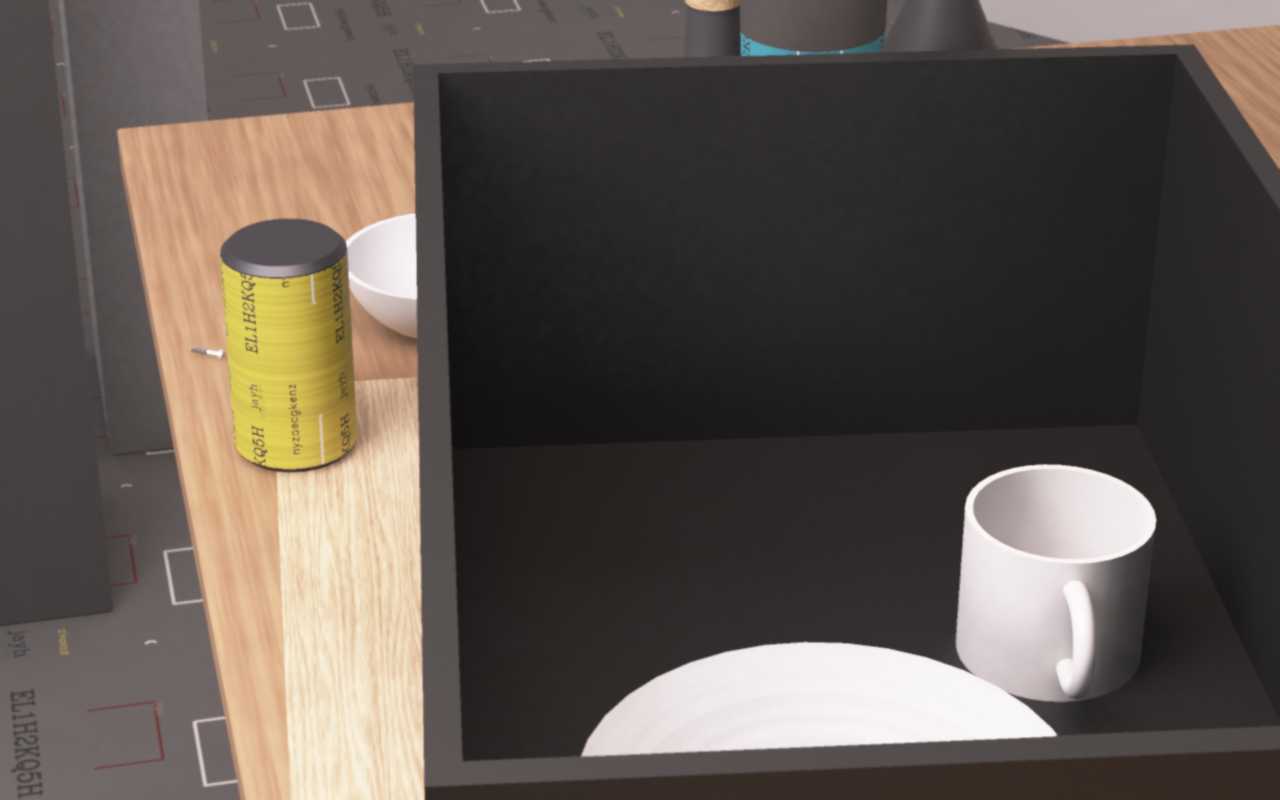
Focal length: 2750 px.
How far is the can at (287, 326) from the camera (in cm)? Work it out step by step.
Physical size ~ 13.4 cm
Opposite edges: (281, 218), (296, 471)
Size in pixels = sqrt((296 - 281)**2 + (471 - 218)**2) = 253 px
Distance = focal length * physical size / size in pixels = 2750 * 13.4 / 253 = 145.7 cm
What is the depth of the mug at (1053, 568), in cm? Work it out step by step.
Physical size ~ 11.5 cm
Opposite edges: (1040, 699), (1065, 466)
Size in pixels = sqrt((1065 - 1040)**2 + (699 - 466)**2) = 234 px
Distance = focal length * physical size / size in pixels = 2750 * 11.5 / 234 = 135.1 cm
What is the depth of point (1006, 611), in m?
1.263
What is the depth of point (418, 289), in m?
1.164
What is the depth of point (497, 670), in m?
1.297
